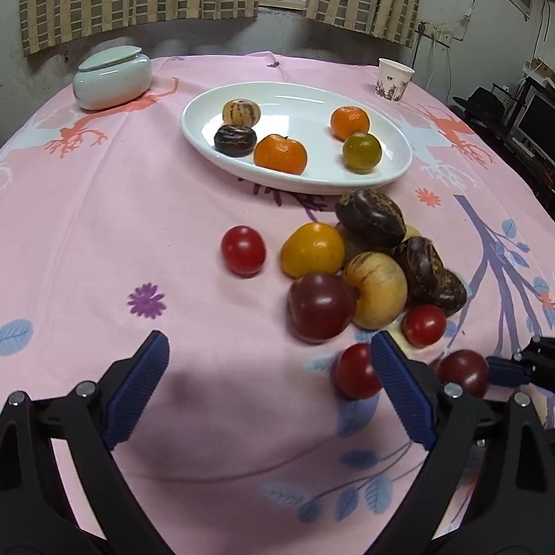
Any idea how wide the red cherry tomato seen at (242, 246) is? No need to be exact. Spell it out.
One inch.
Pick the farther one: the white plate seen at (294, 110) or the small yellow fruit seen at (314, 248).
The white plate.
